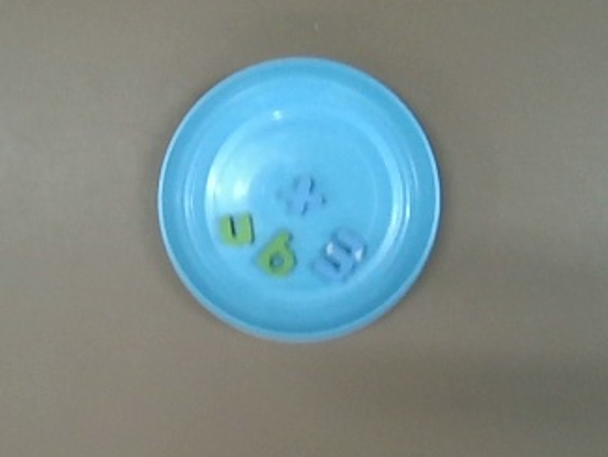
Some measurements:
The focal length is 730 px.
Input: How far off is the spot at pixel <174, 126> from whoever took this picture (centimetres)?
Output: Approx. 54.3 cm
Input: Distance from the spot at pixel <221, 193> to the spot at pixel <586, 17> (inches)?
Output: Approx. 11.3 in
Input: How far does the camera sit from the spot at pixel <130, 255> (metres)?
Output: Approx. 0.545 m
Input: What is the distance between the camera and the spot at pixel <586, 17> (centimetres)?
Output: Approx. 54.9 cm
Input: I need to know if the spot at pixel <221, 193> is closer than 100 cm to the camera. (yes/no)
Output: Yes
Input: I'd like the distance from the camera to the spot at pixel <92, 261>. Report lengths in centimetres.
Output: Approx. 54.4 cm
